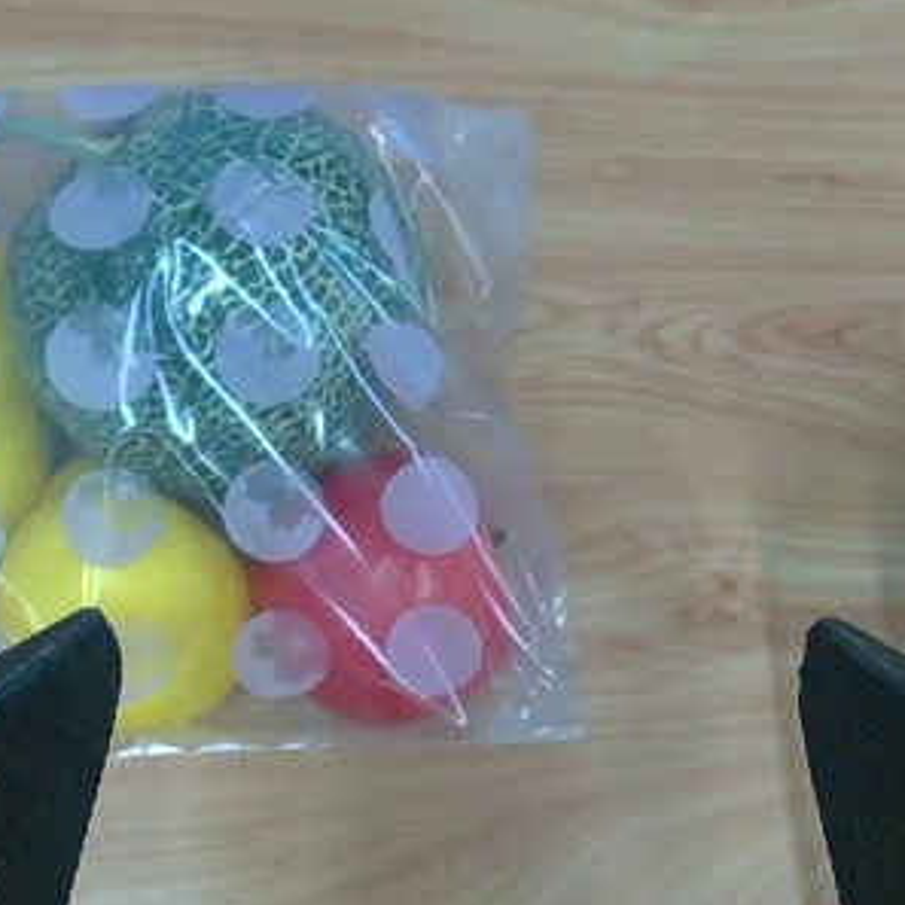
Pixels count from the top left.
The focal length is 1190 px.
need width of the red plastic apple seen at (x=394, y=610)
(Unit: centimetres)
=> 6.6 centimetres
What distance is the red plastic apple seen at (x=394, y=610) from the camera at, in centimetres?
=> 31.4 centimetres
